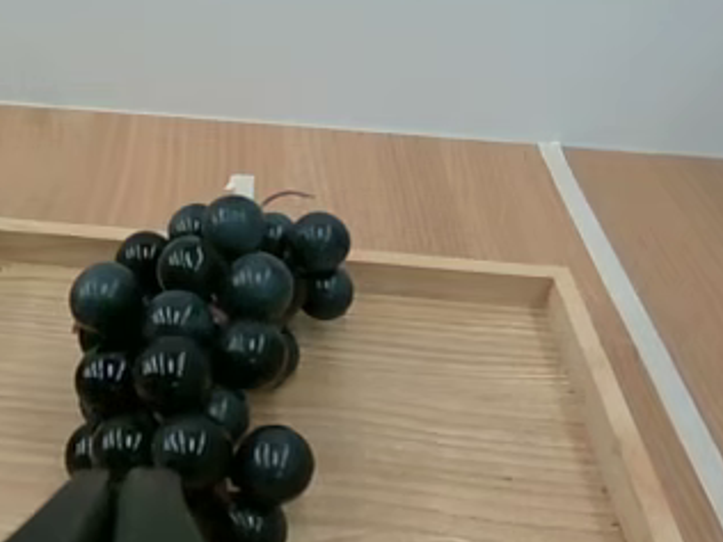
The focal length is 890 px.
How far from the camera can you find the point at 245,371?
24.8 cm

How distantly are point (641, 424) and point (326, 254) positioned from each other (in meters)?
0.127

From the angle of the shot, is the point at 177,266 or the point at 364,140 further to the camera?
the point at 364,140

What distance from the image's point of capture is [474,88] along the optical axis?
0.480 meters

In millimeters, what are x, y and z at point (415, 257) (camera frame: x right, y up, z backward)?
(20, 5, -352)

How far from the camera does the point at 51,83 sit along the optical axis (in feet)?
1.505

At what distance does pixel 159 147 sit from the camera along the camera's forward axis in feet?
1.457

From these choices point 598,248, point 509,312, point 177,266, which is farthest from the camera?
point 598,248

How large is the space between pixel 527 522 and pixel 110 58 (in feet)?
1.038

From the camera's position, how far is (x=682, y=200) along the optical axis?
47.0cm

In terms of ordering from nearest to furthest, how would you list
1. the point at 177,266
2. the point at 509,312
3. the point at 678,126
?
the point at 177,266
the point at 509,312
the point at 678,126

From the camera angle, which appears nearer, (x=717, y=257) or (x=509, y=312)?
(x=509, y=312)

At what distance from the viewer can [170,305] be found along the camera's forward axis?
0.806ft

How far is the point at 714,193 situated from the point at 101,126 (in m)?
0.316

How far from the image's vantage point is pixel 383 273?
34.8 cm

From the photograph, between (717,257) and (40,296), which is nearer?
(40,296)

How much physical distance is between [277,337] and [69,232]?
0.124 meters

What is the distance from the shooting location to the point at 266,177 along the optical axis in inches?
17.11

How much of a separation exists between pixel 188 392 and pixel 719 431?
0.199m

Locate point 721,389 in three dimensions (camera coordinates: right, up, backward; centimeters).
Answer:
(13.1, -4.4, -35.1)

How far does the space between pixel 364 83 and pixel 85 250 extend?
0.198m

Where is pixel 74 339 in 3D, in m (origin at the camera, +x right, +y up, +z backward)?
(-0.102, -0.025, -0.305)

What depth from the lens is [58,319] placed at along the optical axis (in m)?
0.313
